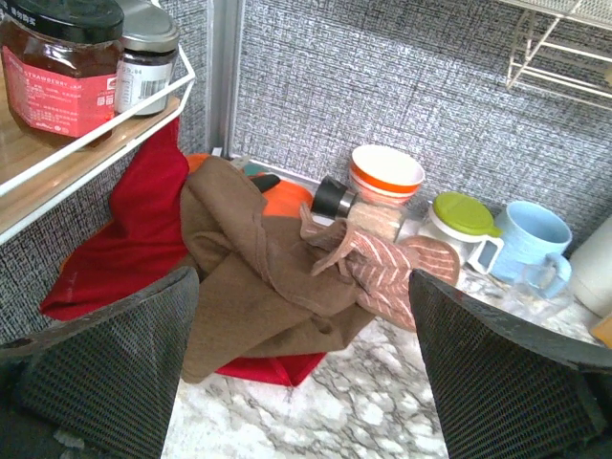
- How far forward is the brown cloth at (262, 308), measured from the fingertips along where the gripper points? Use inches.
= 3
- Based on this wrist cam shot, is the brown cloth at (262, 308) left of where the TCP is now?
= Yes.
